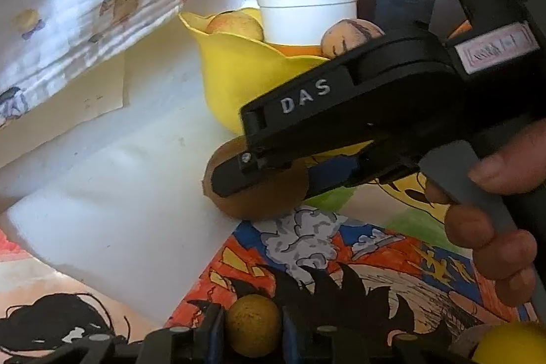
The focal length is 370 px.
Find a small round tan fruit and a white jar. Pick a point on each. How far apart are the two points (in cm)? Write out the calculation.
Small round tan fruit: at (253, 322), depth ≈ 13.5 cm
White jar: at (300, 0), depth ≈ 22.5 cm
Difference in the image plane ≈ 19.9 cm
Depth difference = 22.5 - 13.5 = 9.0 cm
Distance = √(difference in the image plane² + depth difference²) = √(19.9² + 9.0²) = 21.8 cm
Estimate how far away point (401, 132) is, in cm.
13.5
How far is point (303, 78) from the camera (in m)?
0.126
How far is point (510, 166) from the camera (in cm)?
10.1
